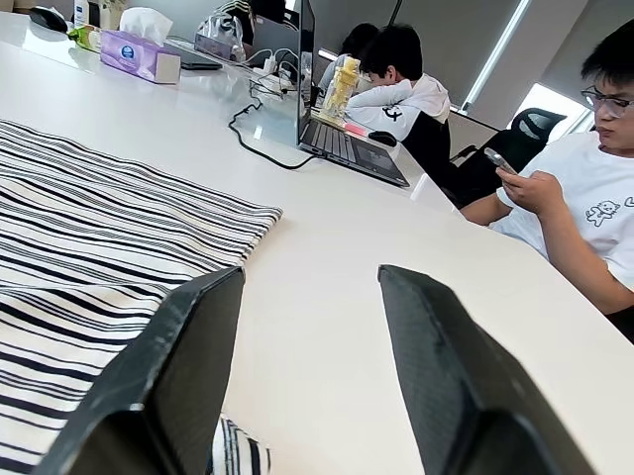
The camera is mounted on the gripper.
From the lens, the tissue box located at 139,55 is about 54.0 cm away.
Given the spot at 283,429 and the spot at 71,40, the farther one from the lens is the spot at 71,40.
The z-distance from the camera to the spot at 82,332 is 14.4 cm.
The spot at 210,417 lies at roughly 7.3 cm from the camera.
Between the spot at 59,225 and the spot at 41,149, the one that comes first in depth is the spot at 59,225.
